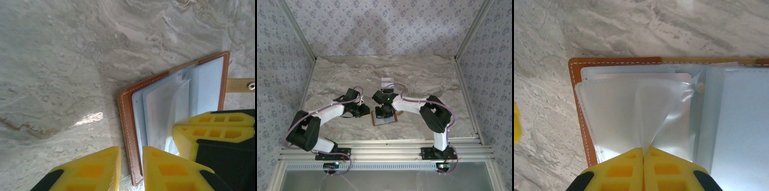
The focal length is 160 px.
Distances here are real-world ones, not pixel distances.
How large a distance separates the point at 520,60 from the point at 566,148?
0.267 feet

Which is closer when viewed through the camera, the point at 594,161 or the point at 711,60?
the point at 711,60

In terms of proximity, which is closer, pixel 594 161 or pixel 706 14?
pixel 706 14

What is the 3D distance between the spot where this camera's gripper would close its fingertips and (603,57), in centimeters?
6.4

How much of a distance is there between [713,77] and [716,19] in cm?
2.7

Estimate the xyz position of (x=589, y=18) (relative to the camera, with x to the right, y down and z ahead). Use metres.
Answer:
(-0.031, -0.045, 0.091)

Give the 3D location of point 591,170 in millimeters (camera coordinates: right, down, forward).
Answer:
(-21, 32, 66)

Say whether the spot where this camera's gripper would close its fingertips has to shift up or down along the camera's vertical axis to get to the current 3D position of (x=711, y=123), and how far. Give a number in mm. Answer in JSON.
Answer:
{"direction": "up", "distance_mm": 21}

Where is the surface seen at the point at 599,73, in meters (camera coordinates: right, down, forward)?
(-0.025, -0.013, 0.092)

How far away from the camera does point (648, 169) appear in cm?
6.6

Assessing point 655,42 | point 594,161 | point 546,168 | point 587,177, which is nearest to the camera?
point 587,177

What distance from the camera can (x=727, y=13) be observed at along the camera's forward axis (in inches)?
2.74

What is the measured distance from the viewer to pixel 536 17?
0.10m

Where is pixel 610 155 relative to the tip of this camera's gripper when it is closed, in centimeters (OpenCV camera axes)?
(-2.2, 0.6, 1.2)

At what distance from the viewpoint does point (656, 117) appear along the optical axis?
8.7 cm

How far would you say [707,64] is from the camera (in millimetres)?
78

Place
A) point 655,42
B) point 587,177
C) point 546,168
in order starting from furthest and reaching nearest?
1. point 546,168
2. point 655,42
3. point 587,177

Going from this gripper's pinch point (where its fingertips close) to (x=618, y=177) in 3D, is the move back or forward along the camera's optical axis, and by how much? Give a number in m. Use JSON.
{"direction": "back", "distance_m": 0.034}

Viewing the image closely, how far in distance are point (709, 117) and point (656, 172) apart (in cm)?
3.7

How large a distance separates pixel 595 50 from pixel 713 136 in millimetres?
84

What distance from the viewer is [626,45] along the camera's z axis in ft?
0.29

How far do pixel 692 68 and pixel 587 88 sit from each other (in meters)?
0.06

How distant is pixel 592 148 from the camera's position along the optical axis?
0.12 m

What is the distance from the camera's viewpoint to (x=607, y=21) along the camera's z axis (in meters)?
0.09

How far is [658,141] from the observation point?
0.09 metres

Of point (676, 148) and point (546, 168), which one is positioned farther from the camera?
point (546, 168)

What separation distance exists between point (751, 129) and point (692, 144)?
0.100ft
